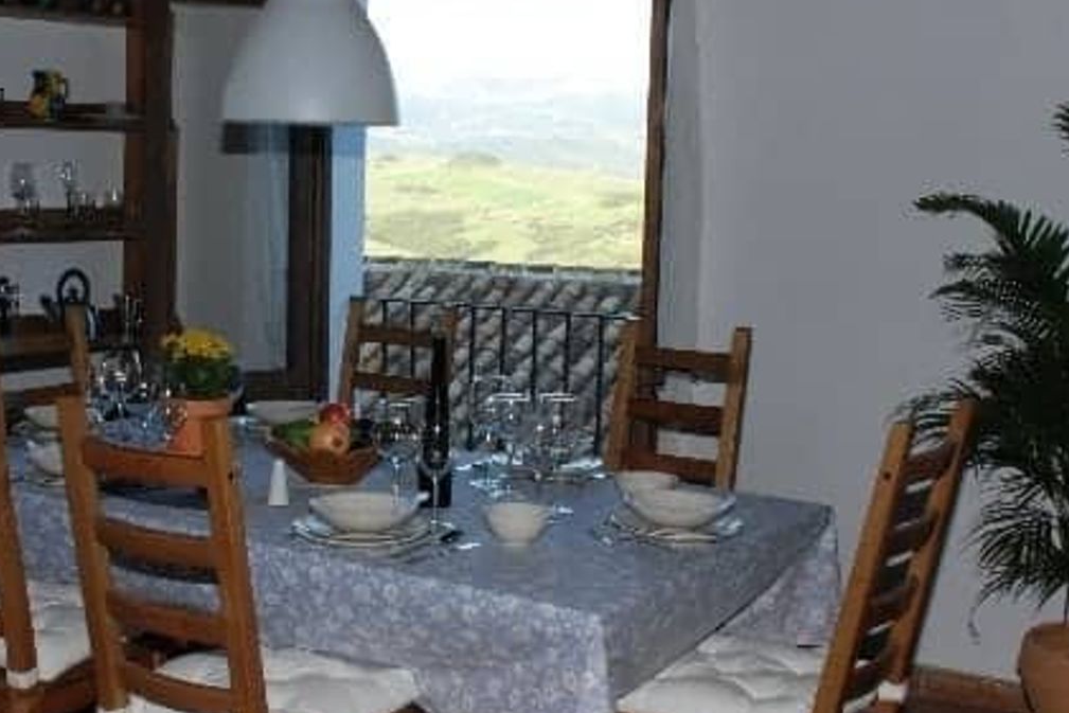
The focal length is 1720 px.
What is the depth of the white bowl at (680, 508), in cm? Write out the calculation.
Edge pixels: (625, 504), (733, 504)
Actual size ≈ 19.8 cm
Size in the image = 733 - 625 = 108 px
Distance = focal length · actual size / size in the image = 1720 · 19.8 / 108 = 315.3 cm
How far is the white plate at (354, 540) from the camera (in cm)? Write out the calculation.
Edge pixels: (290, 532), (435, 537)
Actual size ≈ 25.3 cm
Size in the image = √((435 - 290)² + (537 - 532)²) = 145 px
Distance = focal length · actual size / size in the image = 1720 · 25.3 / 145 = 300.1 cm
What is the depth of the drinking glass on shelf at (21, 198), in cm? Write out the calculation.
Edge pixels: (20, 161), (27, 228)
Actual size ≈ 21.4 cm
Size in the image = √((27 - 20)² + (228 - 161)²) = 67 px
Distance = focal length · actual size / size in the image = 1720 · 21.4 / 67 = 549.4 cm
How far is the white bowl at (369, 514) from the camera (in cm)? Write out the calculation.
Edge pixels: (310, 509), (418, 509)
Actual size ≈ 18.8 cm
Size in the image = 418 - 310 = 108 px
Distance = focal length · actual size / size in the image = 1720 · 18.8 / 108 = 299.4 cm
